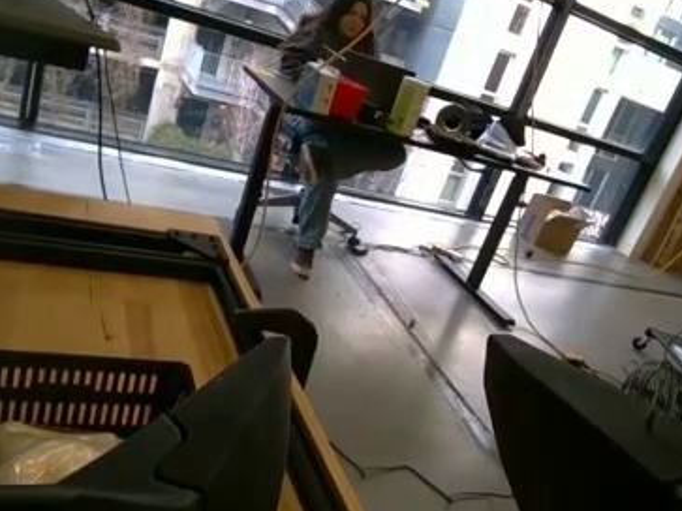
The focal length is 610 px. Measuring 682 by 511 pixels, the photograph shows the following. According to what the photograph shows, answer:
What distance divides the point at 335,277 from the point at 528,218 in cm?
222.3

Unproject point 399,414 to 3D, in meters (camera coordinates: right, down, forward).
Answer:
(0.200, 0.542, 2.087)

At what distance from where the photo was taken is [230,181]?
11.890ft

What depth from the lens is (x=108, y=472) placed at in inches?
2.37

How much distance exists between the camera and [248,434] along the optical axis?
2.91 inches

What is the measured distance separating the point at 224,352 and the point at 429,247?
10.452 feet

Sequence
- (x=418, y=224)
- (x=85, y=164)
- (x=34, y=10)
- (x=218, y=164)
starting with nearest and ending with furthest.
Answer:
1. (x=34, y=10)
2. (x=85, y=164)
3. (x=218, y=164)
4. (x=418, y=224)

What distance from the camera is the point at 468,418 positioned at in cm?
220.4

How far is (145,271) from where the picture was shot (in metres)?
0.621

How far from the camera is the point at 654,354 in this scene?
3280 millimetres

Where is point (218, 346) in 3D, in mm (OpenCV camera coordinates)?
(-109, 82, 547)

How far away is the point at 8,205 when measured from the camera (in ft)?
2.095

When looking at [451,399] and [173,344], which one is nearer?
[173,344]

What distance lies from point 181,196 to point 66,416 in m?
2.879

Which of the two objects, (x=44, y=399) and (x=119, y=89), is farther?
(x=119, y=89)

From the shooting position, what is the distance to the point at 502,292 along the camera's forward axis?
3471 mm

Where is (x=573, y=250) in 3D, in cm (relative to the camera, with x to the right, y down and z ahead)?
(186.6, -3.9, 486.2)

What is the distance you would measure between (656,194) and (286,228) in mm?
3274

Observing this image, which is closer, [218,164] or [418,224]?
[218,164]

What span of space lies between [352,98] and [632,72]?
10.750 ft

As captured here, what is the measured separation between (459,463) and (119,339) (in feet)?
5.400

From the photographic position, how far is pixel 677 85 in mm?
4764

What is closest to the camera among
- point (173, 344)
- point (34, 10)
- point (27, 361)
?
point (27, 361)
